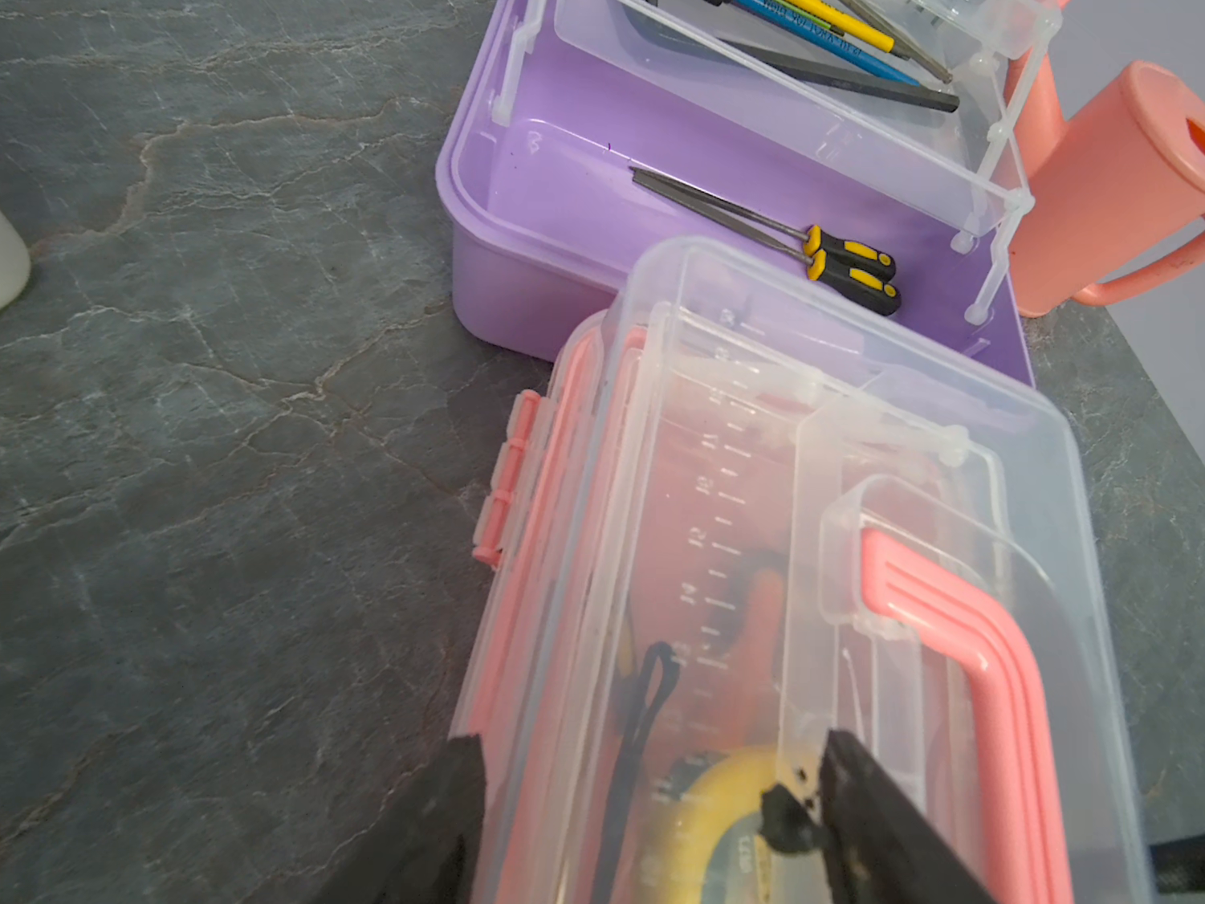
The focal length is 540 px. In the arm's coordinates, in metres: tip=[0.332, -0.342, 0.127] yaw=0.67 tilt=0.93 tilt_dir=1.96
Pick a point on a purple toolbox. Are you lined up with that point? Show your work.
Purple toolbox: pixel (592, 179)
Spot straight below the gripper: (522, 737)
Gap right in the picture ≈ 0.016 m
Gap up in the picture ≈ 0.260 m
Picture right, in the arm's axes = (cos(yaw), sin(yaw)) = (cos(0.67), sin(0.67)) = (0.784, 0.621)
Picture up, in the arm's axes = (-sin(yaw), cos(yaw)) = (-0.621, 0.784)
Move = gap right · picture right + gap up · picture up = 0.016 · (0.784, 0.621) + 0.260 · (-0.621, 0.784) = (-0.149, 0.214) m
Goal = tip + move = (0.332, -0.342) + (-0.149, 0.214) = (0.183, -0.128) m
Length of the move = √((-0.149)² + 0.214²) = 0.261 m
Lined up (within 0.02 m)? 0.261 ≥ 0.02, so no
